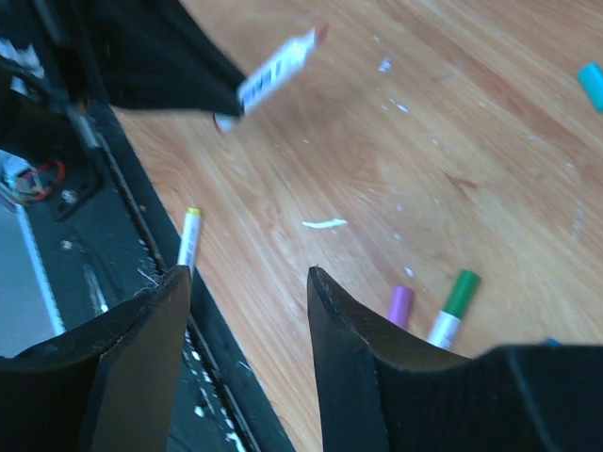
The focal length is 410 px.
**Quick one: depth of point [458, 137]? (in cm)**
Estimated at 29.8 centimeters.

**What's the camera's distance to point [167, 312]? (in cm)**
About 10.7 centimeters.

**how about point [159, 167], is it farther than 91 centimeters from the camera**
nope

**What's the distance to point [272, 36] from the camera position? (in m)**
Point [272, 36] sits about 0.375 meters away.

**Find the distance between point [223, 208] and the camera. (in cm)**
The depth is 34.8 centimeters.

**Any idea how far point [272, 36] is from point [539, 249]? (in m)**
Straight line: 0.281 meters.

